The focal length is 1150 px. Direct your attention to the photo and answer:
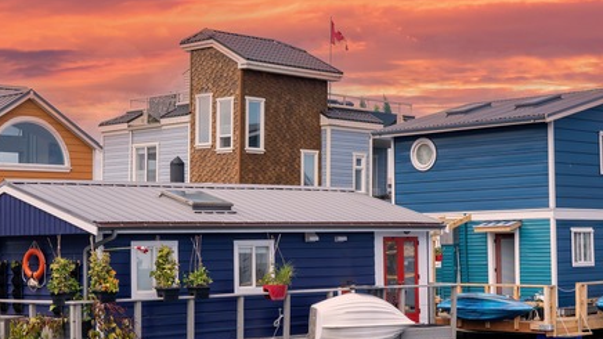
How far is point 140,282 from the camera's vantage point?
25.7m

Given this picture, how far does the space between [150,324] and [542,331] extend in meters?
13.3

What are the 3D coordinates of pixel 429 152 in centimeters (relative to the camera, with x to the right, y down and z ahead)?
(457, -60, 4086)

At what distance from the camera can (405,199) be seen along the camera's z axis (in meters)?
41.6

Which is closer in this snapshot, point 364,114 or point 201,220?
point 201,220

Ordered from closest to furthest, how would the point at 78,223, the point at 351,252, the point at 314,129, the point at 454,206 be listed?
1. the point at 78,223
2. the point at 351,252
3. the point at 454,206
4. the point at 314,129

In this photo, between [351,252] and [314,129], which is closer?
[351,252]

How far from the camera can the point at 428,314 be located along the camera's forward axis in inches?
1245

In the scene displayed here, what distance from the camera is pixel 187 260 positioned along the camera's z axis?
26.7 meters

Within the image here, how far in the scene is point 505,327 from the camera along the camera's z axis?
34246 millimetres

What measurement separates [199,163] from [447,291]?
17.0m

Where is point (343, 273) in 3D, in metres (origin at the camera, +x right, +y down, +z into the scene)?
(1.10, 2.72, 29.95)

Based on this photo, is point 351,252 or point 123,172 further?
point 123,172

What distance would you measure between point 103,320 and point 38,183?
5275 millimetres

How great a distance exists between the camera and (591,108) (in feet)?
126

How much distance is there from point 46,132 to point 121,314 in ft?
53.8

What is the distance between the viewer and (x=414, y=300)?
31729 millimetres

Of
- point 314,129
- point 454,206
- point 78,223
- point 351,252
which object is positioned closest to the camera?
point 78,223

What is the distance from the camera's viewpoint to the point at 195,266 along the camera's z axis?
2675 cm

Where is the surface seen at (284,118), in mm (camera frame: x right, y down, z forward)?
(-764, -2287, 51581)

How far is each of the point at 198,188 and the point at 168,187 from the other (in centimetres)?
103

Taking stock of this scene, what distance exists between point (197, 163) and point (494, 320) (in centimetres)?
2126

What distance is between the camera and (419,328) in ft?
99.1
